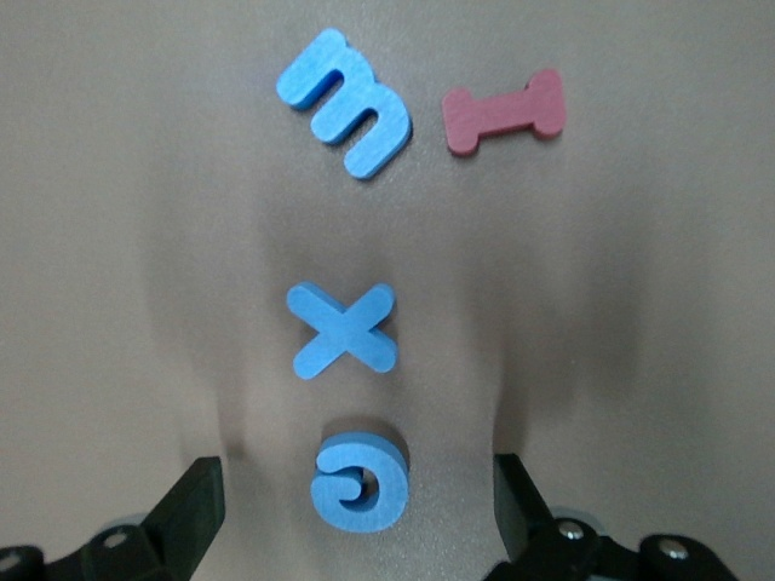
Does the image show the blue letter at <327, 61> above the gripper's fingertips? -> yes
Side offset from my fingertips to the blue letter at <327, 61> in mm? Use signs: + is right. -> -7
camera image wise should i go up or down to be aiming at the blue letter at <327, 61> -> up
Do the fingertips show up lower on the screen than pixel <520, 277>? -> yes
